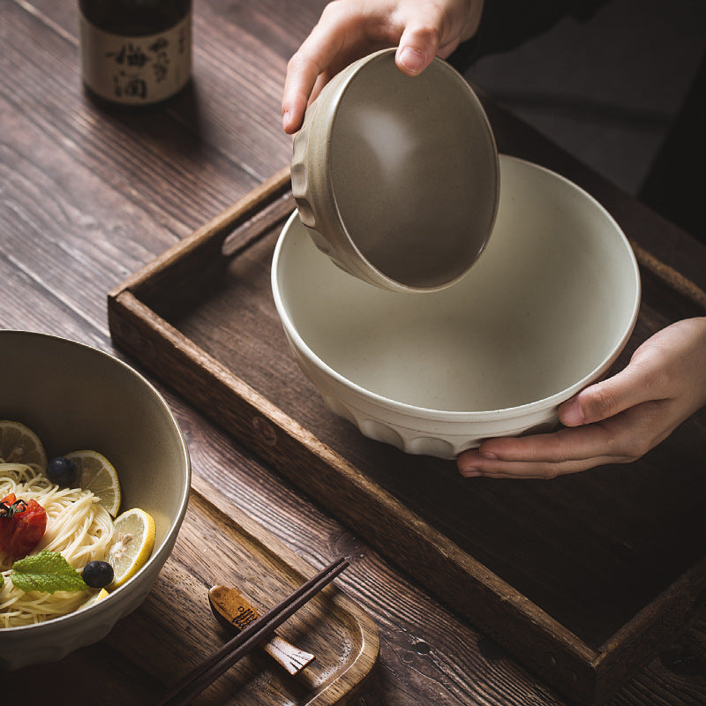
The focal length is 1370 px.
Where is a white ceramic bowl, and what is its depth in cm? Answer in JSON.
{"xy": [468, 325], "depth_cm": 93.8}
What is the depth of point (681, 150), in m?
1.158
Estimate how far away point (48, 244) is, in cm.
92.2
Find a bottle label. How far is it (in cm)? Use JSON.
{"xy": [136, 63], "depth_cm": 97.5}
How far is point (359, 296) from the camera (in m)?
0.921
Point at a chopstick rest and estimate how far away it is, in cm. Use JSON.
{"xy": [246, 615], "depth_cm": 74.8}
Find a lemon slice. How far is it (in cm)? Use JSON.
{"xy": [131, 544], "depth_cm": 73.0}
